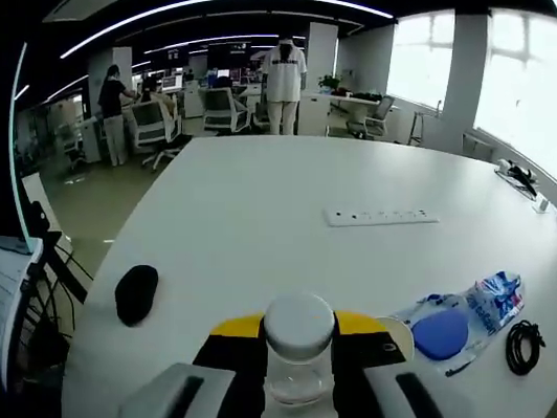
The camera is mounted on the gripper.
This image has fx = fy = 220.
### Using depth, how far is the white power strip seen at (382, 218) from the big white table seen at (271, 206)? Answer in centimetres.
24 centimetres

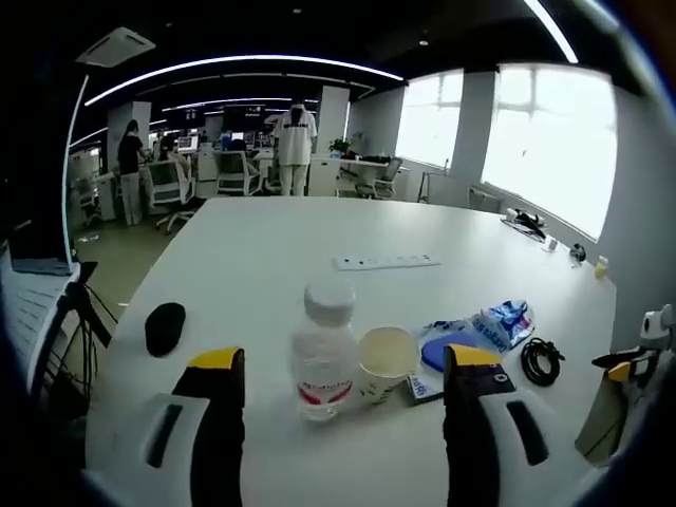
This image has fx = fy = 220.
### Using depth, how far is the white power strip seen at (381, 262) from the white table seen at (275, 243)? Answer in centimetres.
27 centimetres

